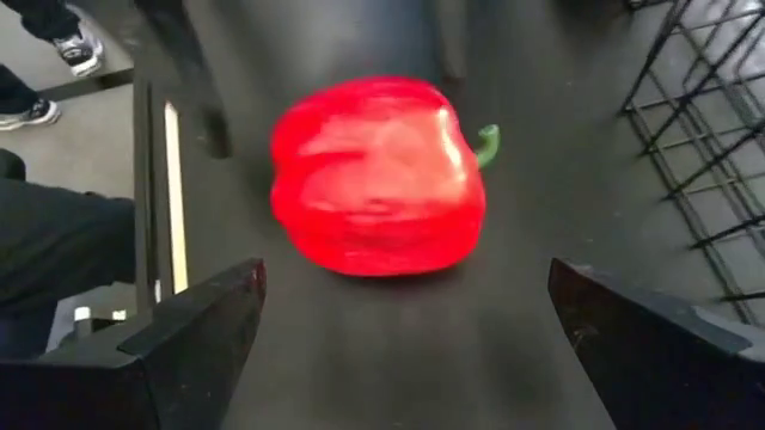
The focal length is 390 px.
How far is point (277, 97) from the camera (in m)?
0.247
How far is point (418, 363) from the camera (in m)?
0.185
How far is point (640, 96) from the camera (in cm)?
21.5
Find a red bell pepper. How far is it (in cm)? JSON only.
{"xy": [378, 197], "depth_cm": 13.5}
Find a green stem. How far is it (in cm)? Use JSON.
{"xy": [490, 131], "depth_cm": 20.1}
